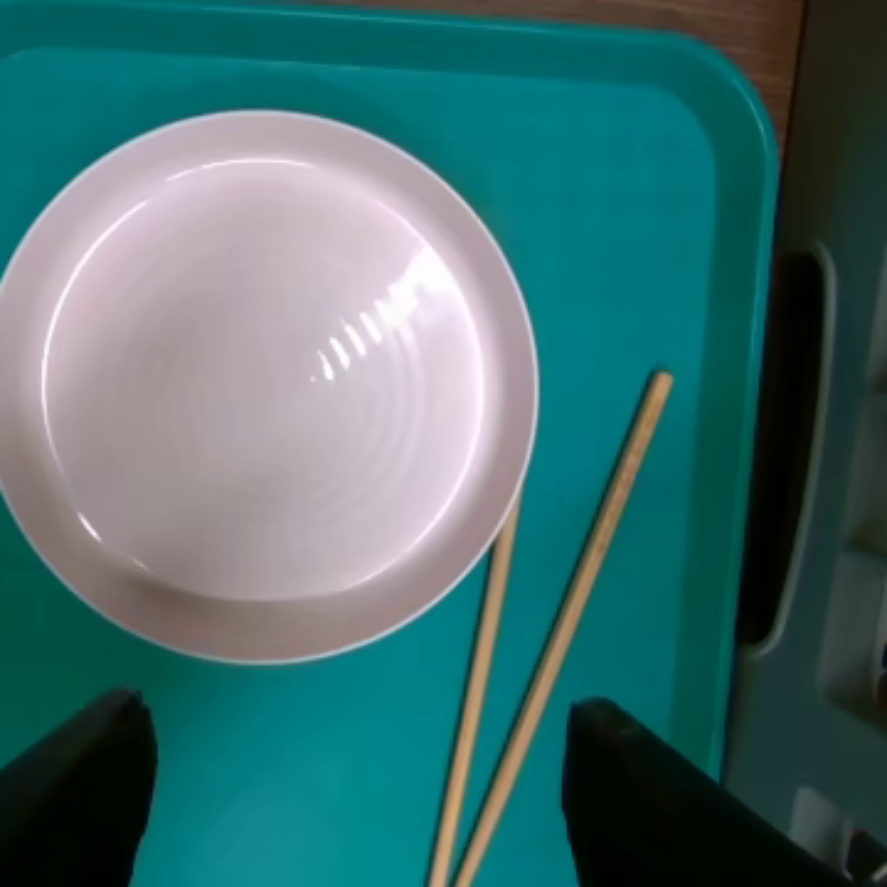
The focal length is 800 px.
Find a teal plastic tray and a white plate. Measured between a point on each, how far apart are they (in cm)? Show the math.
Teal plastic tray: pixel (592, 131), depth ~ 29.0 cm
White plate: pixel (257, 353), depth ~ 28.2 cm
Difference in the image plane ~ 14.6 cm
Depth difference = 29.0 - 28.2 = 0.8 cm
Total distance = sqrt(difference in the image plane**2 + depth difference**2) = sqrt(14.6**2 + 0.8**2) = 14.6 cm
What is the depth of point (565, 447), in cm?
30.5
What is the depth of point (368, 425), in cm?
29.0
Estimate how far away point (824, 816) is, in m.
0.274
